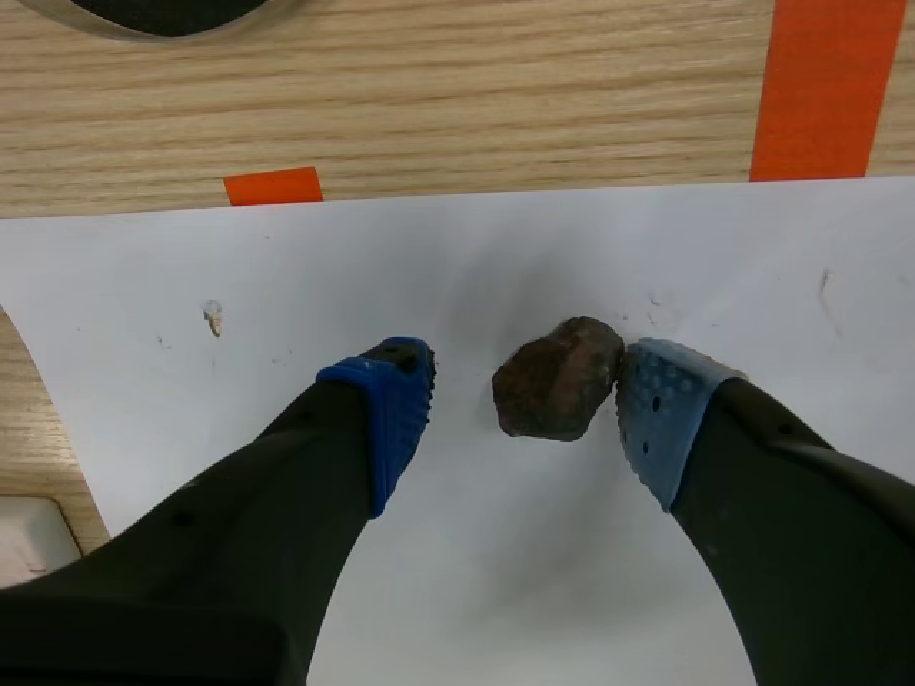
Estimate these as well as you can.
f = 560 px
The brown mineral at pixel (x=558, y=379) is roughly 2.1 cm across.
In the real scene, the wooden counter at pixel (x=429, y=100) and the white paper at pixel (x=572, y=243) are separated by 4.0 cm, point to point.
The length of the brown mineral at pixel (x=558, y=379) is about 3.3 cm.
